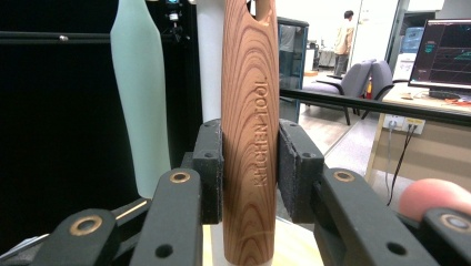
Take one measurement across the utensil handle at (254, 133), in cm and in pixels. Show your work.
Real size: about 2.1 cm
Edges: (222, 133), (277, 133)
Size in pixels = 277 - 222 = 55 px
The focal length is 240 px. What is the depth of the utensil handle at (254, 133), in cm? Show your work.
Depth = focal length * real size / size in pixels = 240 * 2.1 / 55 = 9.2 cm
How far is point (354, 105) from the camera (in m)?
0.987
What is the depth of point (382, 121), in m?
1.283
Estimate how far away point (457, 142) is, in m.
1.133
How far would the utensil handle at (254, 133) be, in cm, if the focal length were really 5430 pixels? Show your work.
Depth = focal length * real size / size in pixels = 5430 * 2.1 / 55 = 207.3 cm
